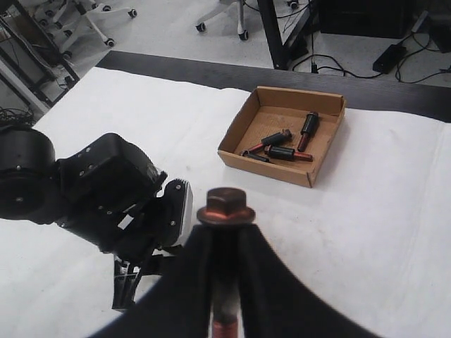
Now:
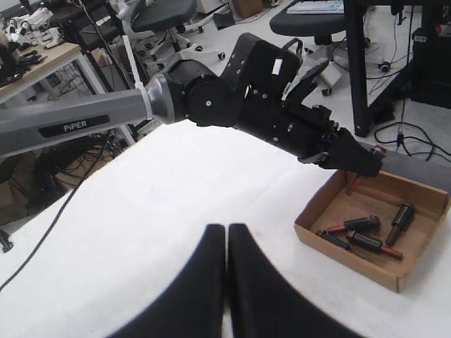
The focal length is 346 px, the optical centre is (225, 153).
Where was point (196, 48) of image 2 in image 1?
[103, 9]
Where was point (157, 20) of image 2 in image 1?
out of view
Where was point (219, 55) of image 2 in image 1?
[130, 12]
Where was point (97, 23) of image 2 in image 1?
out of view
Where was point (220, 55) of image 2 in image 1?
[131, 12]
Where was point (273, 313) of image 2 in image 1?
on the gripper
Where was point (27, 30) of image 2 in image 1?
out of view
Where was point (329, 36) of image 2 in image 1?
out of view
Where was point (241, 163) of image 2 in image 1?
[162, 108]
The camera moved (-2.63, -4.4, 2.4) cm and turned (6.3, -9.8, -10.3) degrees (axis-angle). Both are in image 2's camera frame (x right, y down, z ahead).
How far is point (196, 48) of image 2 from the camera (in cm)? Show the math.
Same point in image 1: (103, 9)
Lens distortion: small
Corrected for the turn = (103, 9) rotated by (-6.3, 9.8, 10.3) degrees = (191, 43)
Disparity in x = 191 - 196 = -5 px, too small to triangulate
Depth: about 307.6 cm
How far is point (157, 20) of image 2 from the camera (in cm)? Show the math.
Same point in image 1: out of view, so can't triangulate
Depth: about 253.0 cm
